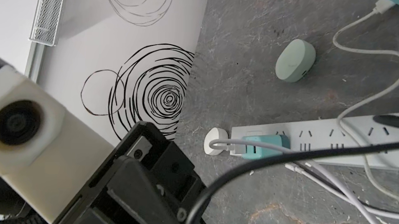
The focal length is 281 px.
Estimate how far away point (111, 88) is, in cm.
79.0
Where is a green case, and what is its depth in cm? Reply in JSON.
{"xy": [296, 60], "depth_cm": 39.7}
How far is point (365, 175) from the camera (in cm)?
28.3
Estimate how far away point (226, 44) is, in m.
0.635
